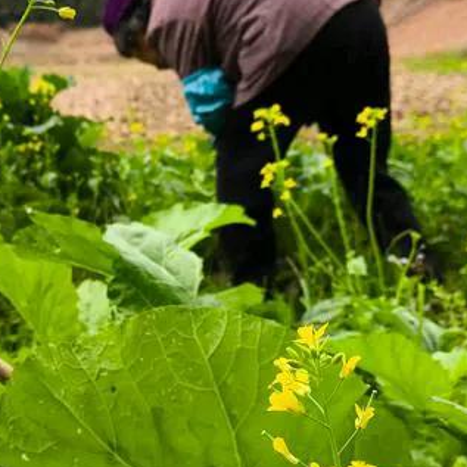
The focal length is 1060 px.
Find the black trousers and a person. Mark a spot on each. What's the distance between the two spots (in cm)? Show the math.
Black trousers: pixel (333, 109), depth ≈ 278.5 cm
Person: pixel (268, 67), depth ≈ 266.1 cm
Gap across the image ≈ 20.5 cm
Depth gap = 278.5 − 266.1 = 12.4 cm
Straight-line distance = √(gap across the image² + depth gap²) = √(20.5² + 12.4²) = 24.0 cm
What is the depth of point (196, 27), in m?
2.84
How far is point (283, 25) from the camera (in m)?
2.65
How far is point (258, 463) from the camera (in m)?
1.24
